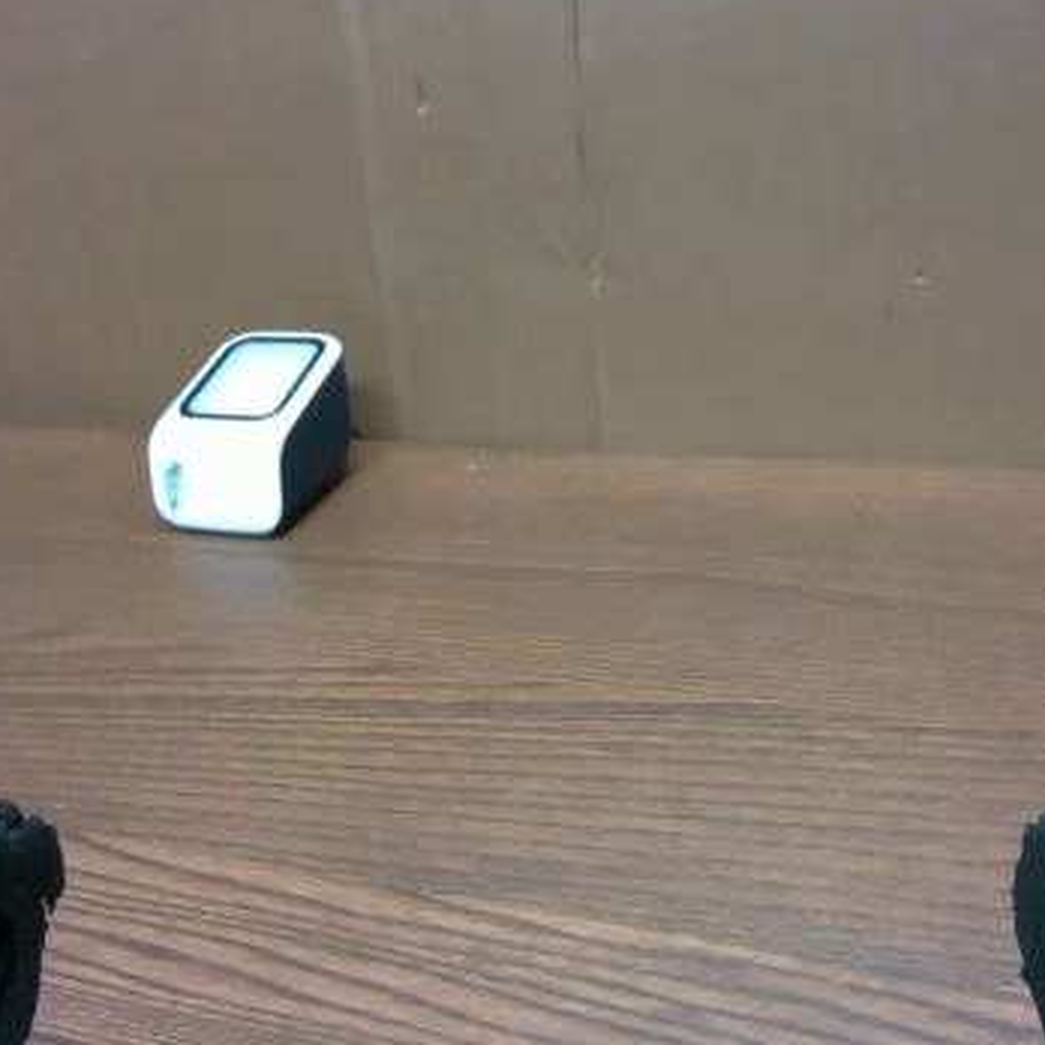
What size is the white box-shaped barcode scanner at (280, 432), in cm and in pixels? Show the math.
Real size ≈ 12.1 cm
Edge pixels: (151, 432), (352, 432)
Apparent size = 352 - 151 = 201 px
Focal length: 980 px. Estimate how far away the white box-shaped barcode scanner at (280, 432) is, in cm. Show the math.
Depth = focal length × real size / apparent size = 980 × 12.1 / 201 = 59.0 cm
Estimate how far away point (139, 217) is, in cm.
68.3
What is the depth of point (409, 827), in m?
0.354
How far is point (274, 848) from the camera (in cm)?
34.8
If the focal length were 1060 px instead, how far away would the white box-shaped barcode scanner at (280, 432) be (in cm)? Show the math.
Depth = focal length × real size / apparent size = 1060 × 12.1 / 201 = 63.8 cm
